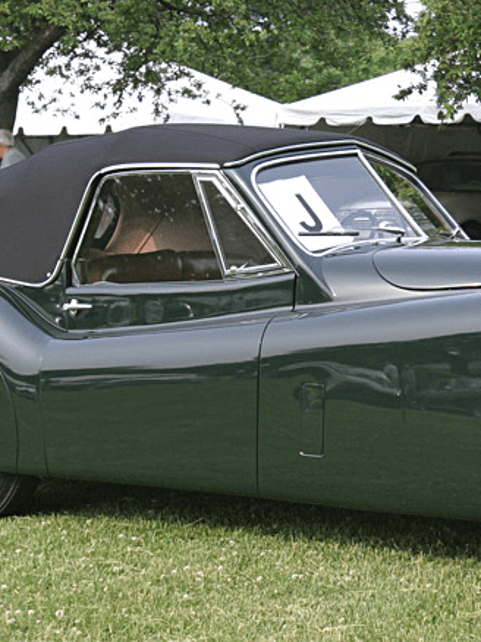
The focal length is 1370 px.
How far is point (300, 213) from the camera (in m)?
4.93
